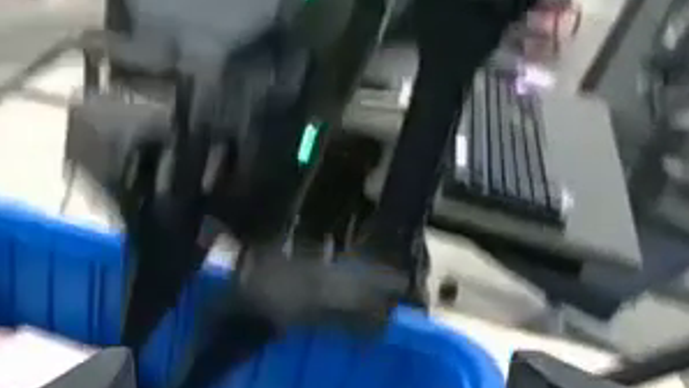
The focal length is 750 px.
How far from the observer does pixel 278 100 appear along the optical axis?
0.989ft

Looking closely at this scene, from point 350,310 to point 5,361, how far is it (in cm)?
31.9

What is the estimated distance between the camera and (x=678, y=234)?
1.886 m

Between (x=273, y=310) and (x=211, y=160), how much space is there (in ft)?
0.223

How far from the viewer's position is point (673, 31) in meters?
1.921

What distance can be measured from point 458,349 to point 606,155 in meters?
0.777

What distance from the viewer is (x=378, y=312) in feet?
1.001

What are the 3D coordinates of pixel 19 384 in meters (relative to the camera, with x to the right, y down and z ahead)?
(-0.221, 0.129, 0.480)

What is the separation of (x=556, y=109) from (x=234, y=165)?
108.1cm

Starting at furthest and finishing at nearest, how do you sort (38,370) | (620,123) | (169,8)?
(620,123) > (38,370) > (169,8)

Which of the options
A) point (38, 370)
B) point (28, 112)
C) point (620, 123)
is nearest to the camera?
point (38, 370)

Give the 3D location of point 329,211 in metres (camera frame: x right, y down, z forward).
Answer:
(-0.023, 0.024, 1.002)

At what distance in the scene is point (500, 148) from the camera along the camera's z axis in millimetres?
1078

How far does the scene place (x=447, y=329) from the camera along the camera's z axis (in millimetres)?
510

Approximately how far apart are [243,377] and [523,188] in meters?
0.562

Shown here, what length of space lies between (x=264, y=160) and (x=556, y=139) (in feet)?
3.104

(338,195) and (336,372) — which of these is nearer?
(336,372)

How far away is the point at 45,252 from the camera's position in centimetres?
51.6

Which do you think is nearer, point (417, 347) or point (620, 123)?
point (417, 347)

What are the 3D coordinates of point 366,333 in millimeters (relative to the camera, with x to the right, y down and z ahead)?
(8, 57, 306)

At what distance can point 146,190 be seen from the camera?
0.315 meters

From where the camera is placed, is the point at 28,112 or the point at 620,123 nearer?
the point at 620,123

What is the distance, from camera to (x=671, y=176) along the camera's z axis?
192.2 centimetres
